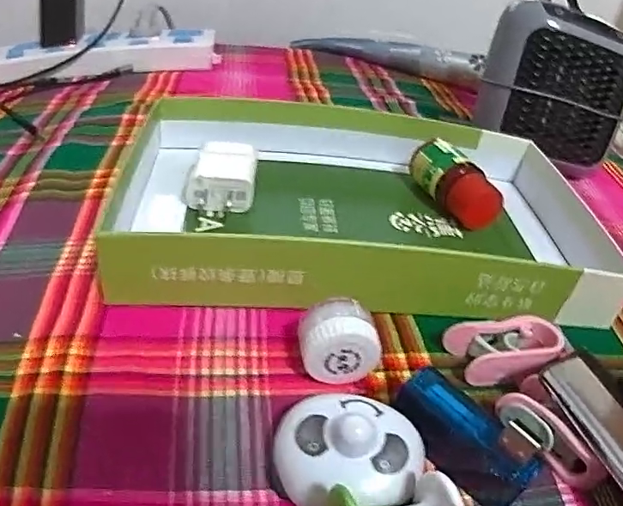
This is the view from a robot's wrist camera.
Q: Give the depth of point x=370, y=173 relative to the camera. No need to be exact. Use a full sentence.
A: The z-distance from the camera to point x=370, y=173 is 13in.
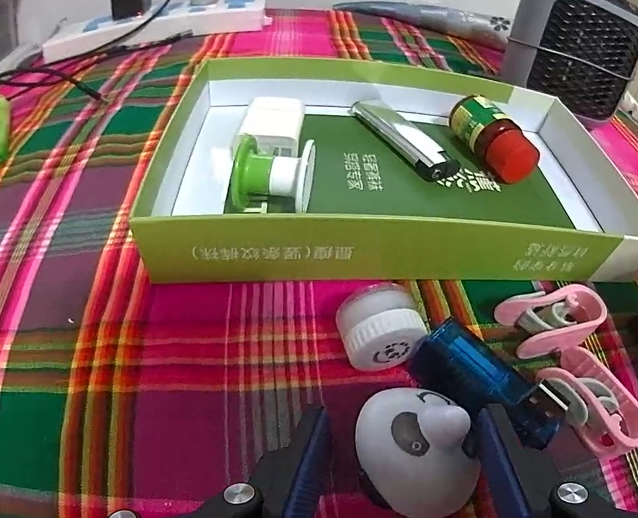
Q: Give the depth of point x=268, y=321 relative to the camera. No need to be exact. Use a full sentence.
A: The z-distance from the camera to point x=268, y=321 is 6in.
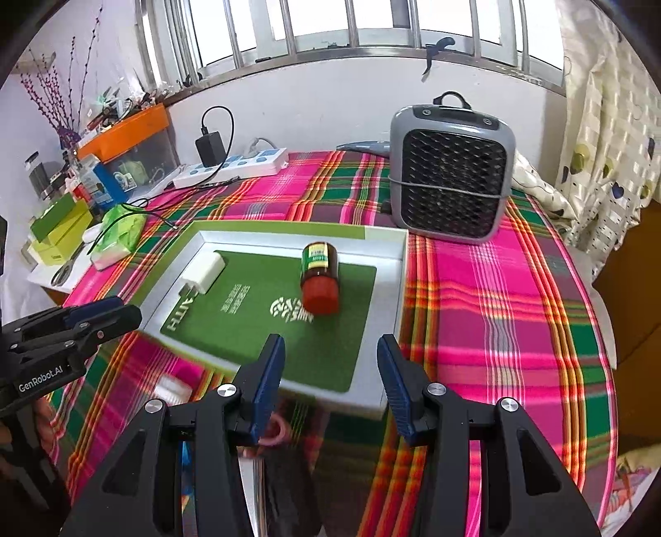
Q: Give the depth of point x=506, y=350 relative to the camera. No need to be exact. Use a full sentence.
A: The z-distance from the camera to point x=506, y=350 is 6in.
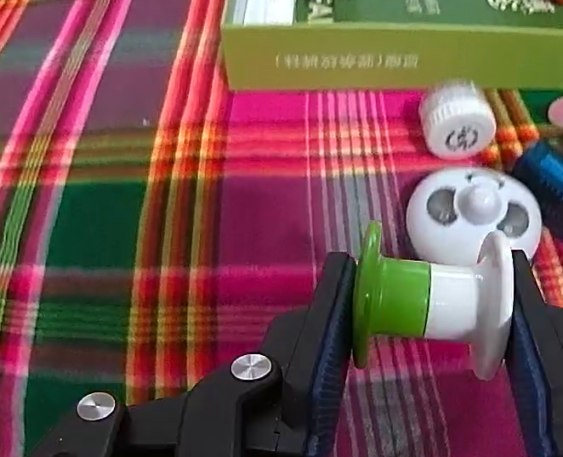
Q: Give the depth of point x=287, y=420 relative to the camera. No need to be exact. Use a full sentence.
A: The z-distance from the camera to point x=287, y=420 is 3in.
